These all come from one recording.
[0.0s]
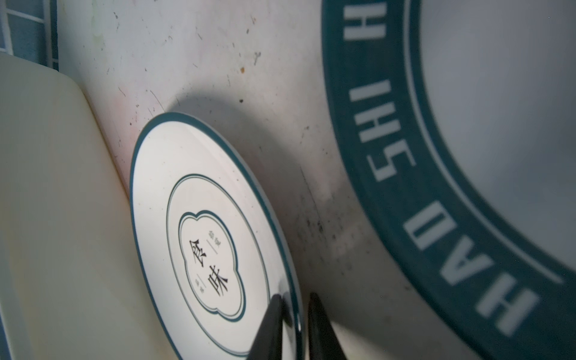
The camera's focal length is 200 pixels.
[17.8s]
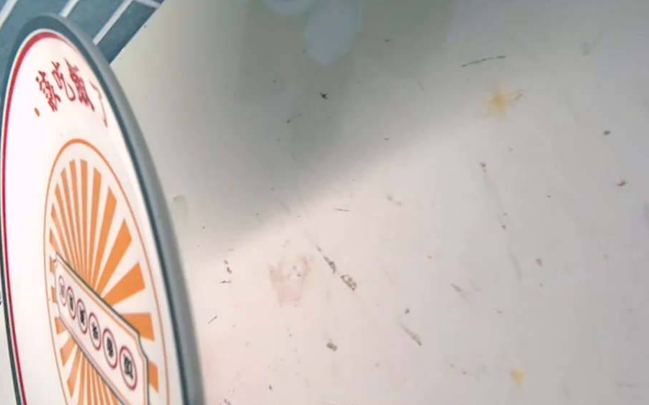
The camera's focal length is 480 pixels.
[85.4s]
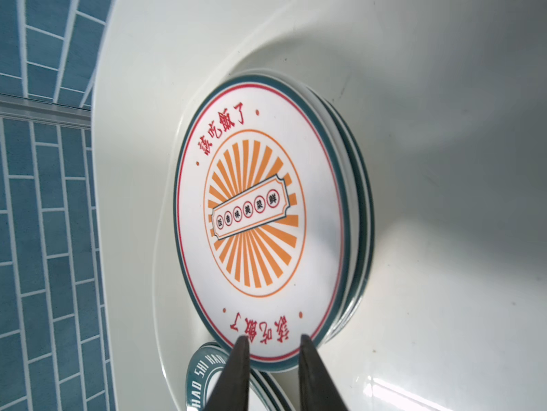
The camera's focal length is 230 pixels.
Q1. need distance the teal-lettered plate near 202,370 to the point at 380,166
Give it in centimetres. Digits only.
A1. 24.2

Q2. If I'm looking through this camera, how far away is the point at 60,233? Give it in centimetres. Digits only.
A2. 48.7

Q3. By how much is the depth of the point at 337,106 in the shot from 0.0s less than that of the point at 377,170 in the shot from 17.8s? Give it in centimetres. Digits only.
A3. 19.9

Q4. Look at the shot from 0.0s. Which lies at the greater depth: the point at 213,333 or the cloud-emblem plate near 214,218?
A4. point at 213,333

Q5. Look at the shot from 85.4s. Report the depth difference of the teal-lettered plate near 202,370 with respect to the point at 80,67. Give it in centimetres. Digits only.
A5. -14.2

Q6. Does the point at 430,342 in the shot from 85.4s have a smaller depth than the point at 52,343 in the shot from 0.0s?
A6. yes

